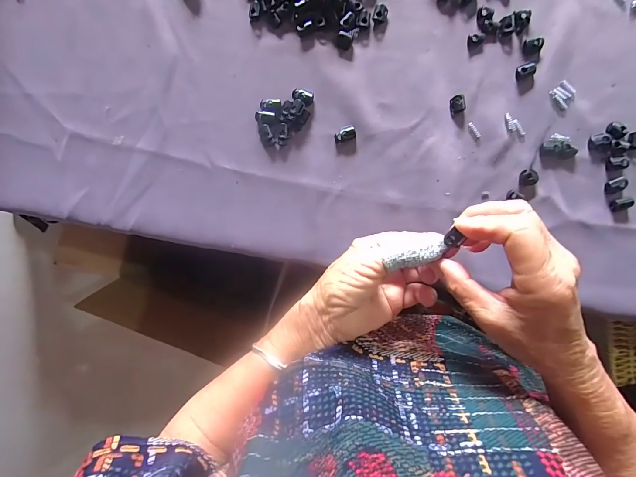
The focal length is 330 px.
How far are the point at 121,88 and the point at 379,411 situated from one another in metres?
0.391

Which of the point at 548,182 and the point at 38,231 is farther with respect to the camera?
the point at 38,231

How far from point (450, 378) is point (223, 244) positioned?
0.242m

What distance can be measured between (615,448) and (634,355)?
470mm

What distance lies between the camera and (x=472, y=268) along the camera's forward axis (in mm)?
315

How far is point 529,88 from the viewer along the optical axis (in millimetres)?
299

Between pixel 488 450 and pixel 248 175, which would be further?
pixel 248 175

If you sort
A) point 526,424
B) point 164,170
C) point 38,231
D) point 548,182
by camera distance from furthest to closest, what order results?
point 38,231, point 164,170, point 548,182, point 526,424

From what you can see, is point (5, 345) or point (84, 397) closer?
point (84, 397)

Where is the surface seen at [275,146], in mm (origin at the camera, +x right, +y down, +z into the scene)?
(-43, -93, 331)

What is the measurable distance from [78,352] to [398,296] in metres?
1.035

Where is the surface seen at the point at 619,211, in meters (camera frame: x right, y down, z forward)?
(0.274, -0.025, 0.296)

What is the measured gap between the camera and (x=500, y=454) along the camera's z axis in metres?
0.186

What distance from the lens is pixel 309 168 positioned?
1.074 ft

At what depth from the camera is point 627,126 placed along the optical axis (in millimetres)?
287

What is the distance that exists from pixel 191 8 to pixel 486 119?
0.311m

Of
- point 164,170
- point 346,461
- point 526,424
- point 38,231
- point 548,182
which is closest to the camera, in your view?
point 346,461

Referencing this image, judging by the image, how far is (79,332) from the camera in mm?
945

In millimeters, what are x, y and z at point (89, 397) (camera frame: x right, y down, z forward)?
(-651, 453, 928)

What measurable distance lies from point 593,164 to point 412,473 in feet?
0.998

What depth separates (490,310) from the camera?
0.218 metres

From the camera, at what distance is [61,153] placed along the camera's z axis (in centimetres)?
35.5

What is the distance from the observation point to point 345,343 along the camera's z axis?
10.67 inches
